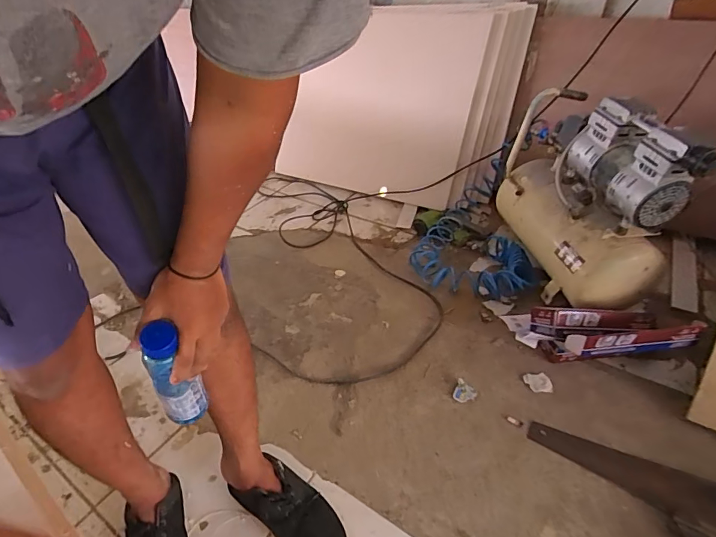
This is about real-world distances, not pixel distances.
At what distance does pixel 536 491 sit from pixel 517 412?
0.565 feet

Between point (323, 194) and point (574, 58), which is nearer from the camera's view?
point (574, 58)

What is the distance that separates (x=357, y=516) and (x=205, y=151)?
2.310 feet

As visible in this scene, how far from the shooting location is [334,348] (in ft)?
3.609

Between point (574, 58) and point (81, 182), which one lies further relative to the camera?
point (574, 58)

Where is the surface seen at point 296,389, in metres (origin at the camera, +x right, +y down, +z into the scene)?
(-0.151, 0.292, 0.995)

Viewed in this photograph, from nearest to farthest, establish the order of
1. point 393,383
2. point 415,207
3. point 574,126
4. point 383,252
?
point 393,383, point 574,126, point 383,252, point 415,207

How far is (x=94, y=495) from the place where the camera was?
30.59 inches

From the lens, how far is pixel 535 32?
1580 millimetres

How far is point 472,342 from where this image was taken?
1.145 meters

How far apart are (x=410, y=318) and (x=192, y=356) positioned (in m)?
0.818

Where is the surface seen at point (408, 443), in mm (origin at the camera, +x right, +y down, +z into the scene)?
(105, 375, 905)

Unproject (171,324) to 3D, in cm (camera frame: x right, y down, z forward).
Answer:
(-21.1, 6.4, 46.0)

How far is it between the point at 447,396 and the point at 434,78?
1258mm

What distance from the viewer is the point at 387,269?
1.392 m

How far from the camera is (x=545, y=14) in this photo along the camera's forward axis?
1.576 metres

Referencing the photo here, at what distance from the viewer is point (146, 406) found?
3.054 ft

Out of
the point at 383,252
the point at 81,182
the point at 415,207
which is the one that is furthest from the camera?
the point at 415,207

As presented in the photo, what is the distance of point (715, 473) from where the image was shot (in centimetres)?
90.9

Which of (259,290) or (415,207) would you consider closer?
(259,290)

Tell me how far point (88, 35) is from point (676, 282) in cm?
159.6

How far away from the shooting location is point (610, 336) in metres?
0.981

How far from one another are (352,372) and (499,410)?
1.141 ft
